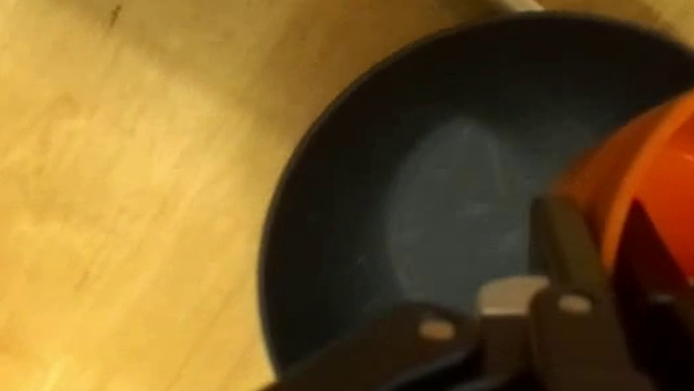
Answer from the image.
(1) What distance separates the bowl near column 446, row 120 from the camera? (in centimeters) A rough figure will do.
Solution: 34 centimeters or so.
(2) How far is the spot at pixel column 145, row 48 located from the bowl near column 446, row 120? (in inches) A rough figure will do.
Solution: Close to 4 inches.
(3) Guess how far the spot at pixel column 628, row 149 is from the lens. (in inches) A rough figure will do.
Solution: Approximately 6 inches.
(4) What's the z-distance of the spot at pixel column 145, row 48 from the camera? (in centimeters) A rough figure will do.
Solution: It's 34 centimeters away.
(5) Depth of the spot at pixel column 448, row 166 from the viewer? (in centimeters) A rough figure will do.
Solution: 35 centimeters from the camera.
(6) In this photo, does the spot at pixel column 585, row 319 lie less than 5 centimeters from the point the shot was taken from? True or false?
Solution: False
